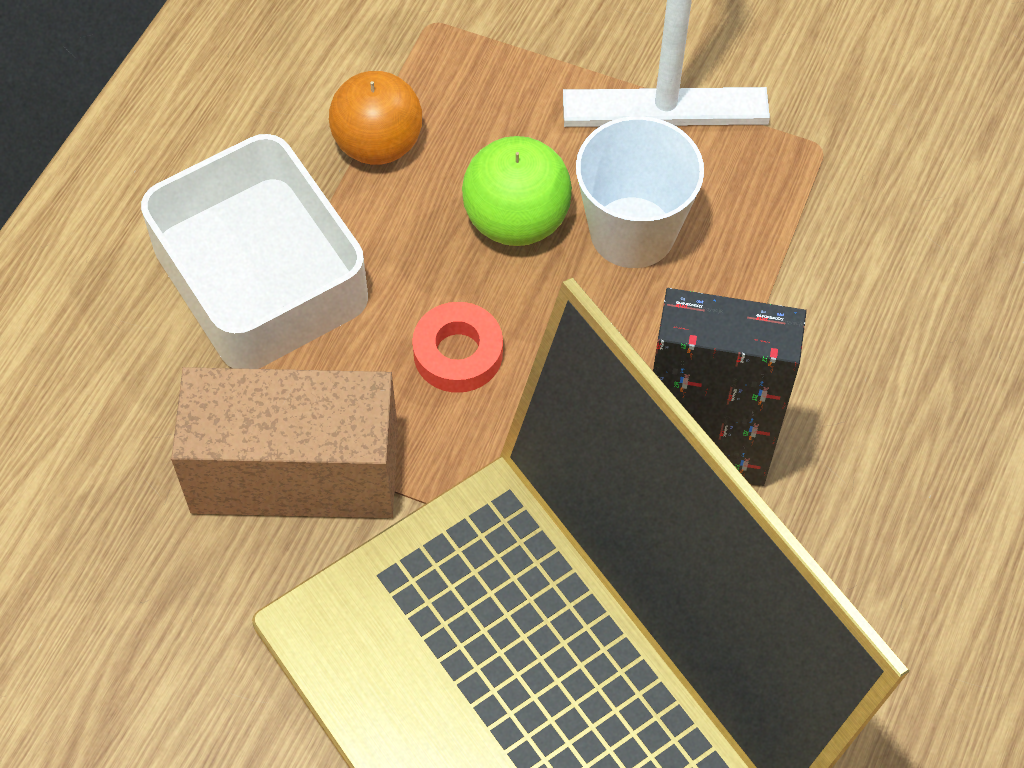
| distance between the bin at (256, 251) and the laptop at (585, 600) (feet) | 1.2 |
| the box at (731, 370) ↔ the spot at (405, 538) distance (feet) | 0.9 |
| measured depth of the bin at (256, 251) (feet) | 4.5 |
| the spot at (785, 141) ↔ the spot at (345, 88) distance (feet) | 1.1 |
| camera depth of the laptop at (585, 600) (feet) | 4.0 |
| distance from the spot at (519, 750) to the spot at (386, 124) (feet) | 1.6 |
